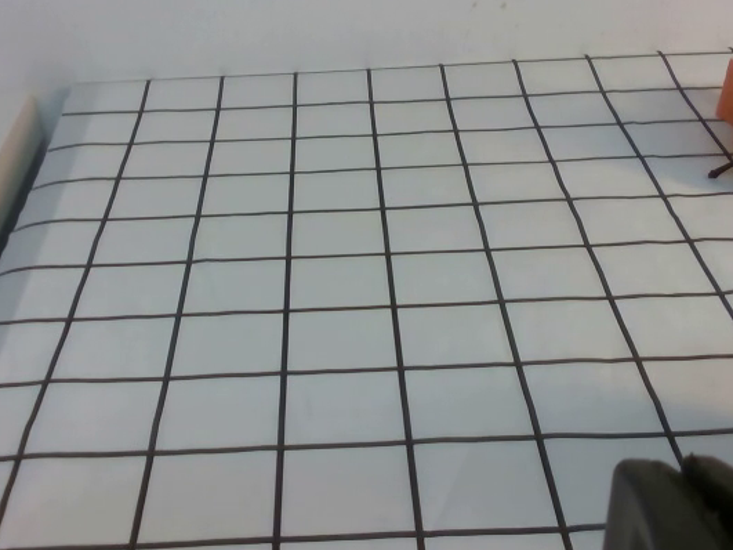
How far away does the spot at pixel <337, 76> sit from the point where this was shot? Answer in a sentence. Seen from the camera, the spot at pixel <337, 76> lies at a depth of 55.5 centimetres.
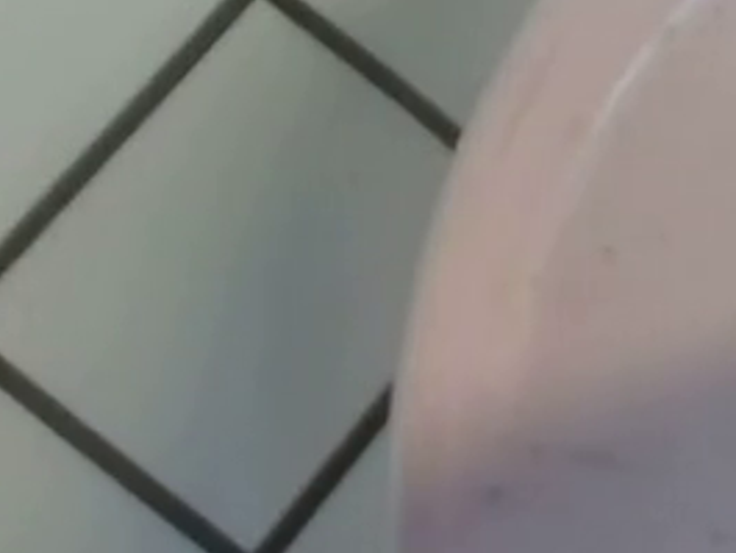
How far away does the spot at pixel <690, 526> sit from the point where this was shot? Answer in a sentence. Seen from the camera, the spot at pixel <690, 526> lies at a depth of 19.9 centimetres.
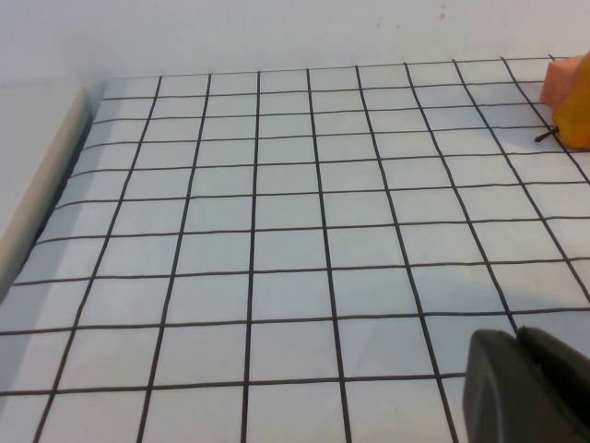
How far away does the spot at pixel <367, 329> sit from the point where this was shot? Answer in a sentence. Seen from the camera, the spot at pixel <367, 329> lies at a depth of 31.1 centimetres.
